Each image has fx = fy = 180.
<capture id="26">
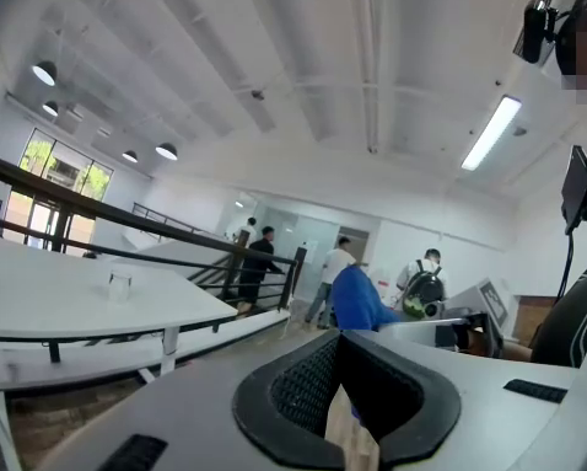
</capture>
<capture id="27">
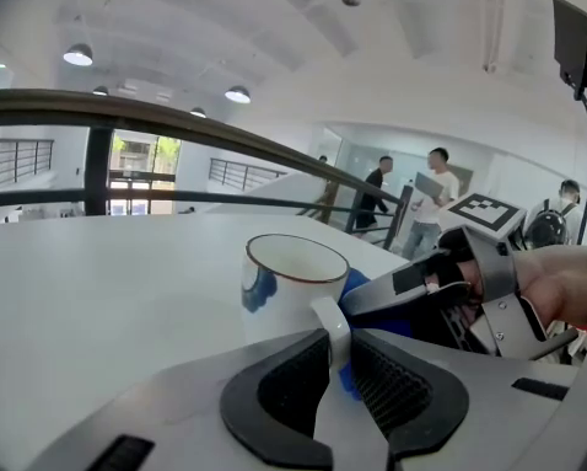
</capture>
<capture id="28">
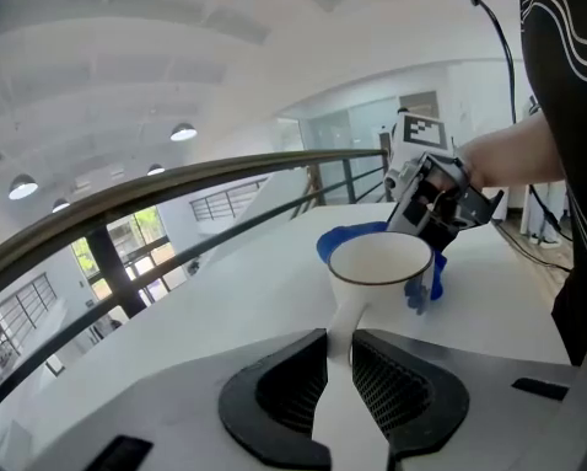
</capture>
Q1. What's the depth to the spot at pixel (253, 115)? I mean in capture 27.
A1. Approximately 15.3 feet.

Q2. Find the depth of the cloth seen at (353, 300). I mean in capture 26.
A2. Its depth is about 0.5 feet.

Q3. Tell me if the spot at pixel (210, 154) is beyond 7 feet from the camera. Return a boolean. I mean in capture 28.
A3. True

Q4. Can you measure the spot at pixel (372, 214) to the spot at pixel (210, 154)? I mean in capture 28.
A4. It comes to 17.6 feet.

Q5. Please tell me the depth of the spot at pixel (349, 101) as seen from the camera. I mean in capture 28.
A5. Approximately 11.5 feet.

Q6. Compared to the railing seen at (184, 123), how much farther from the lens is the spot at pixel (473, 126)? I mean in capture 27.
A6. The gap is 3.8 feet.

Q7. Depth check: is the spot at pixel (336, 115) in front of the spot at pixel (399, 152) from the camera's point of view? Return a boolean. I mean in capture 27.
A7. True

